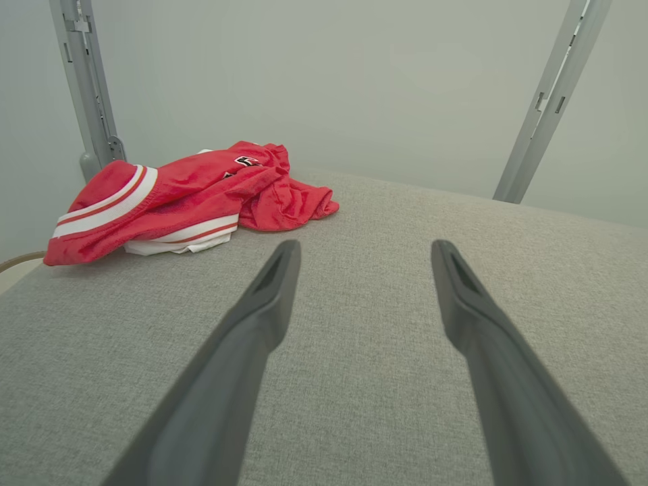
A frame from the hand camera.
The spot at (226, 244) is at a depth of 332 millimetres.
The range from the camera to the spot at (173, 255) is 316 millimetres.
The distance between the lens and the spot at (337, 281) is 298 millimetres.
